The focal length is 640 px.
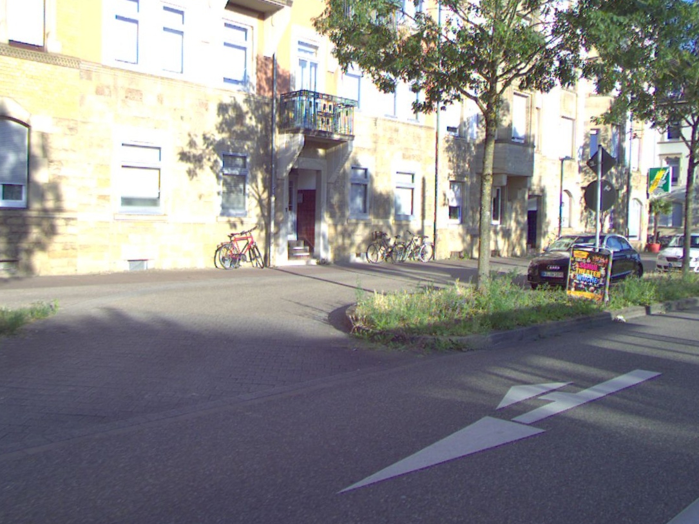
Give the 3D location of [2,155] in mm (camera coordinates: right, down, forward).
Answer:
(-7800, -2296, 13381)

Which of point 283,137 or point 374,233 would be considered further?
point 374,233

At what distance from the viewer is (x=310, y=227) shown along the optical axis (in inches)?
847

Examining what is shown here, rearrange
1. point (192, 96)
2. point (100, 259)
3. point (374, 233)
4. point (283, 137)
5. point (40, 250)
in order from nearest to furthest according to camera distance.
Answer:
point (40, 250) < point (100, 259) < point (192, 96) < point (283, 137) < point (374, 233)

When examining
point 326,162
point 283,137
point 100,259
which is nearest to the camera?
point 100,259

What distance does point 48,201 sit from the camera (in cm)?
1408

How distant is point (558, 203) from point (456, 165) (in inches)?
376

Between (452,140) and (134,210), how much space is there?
14.9 m

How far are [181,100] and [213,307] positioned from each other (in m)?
8.09

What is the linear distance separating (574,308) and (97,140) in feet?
36.4

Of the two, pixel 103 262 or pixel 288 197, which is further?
pixel 288 197

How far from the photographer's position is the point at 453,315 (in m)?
10.0

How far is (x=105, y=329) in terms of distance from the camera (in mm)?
8291

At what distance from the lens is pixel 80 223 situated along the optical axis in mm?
14735

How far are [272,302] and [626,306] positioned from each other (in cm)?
625

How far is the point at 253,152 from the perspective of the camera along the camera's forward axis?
18756 millimetres

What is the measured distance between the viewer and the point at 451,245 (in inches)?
1067

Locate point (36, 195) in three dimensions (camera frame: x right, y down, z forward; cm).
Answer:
(-721, -147, 1385)

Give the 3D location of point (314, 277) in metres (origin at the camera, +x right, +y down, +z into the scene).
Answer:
(-0.90, 0.38, 16.17)

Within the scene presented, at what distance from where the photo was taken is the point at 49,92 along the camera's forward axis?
13.9 meters

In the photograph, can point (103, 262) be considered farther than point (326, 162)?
No

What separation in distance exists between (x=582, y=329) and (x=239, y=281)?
743cm

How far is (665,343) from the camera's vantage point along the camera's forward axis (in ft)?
30.1
